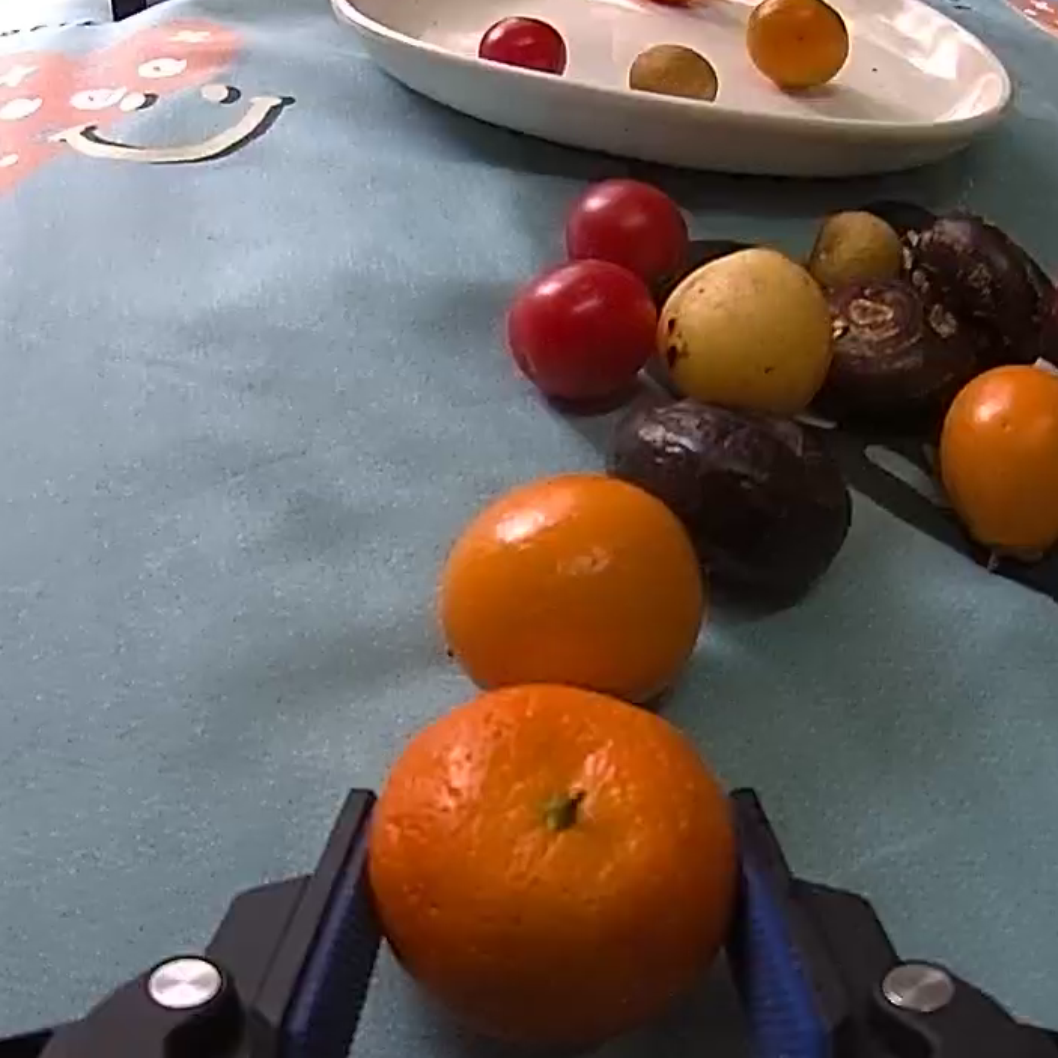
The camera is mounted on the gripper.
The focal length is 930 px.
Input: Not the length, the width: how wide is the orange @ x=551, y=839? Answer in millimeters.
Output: 41 millimeters.
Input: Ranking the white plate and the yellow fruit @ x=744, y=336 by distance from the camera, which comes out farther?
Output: The white plate.
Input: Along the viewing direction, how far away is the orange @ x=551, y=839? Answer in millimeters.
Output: 94 millimeters.
